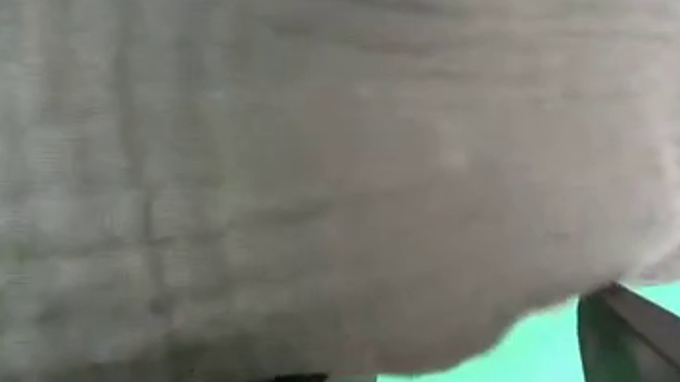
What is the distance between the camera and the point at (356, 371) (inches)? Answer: 3.3 inches
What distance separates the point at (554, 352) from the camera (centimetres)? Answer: 18.7 centimetres
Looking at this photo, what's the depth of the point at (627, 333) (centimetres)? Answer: 7.9 centimetres
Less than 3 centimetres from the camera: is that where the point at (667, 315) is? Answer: No
